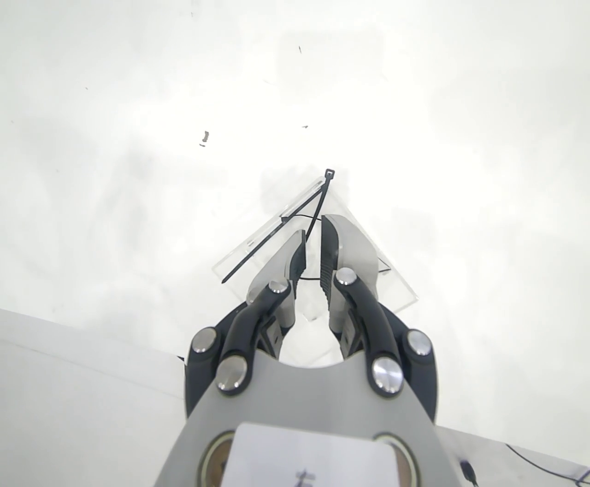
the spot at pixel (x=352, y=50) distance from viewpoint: 13.5 cm.
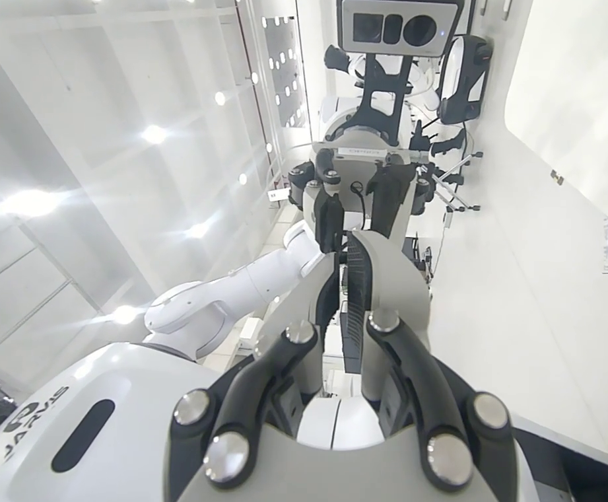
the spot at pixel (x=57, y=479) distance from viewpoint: 31.9 cm.
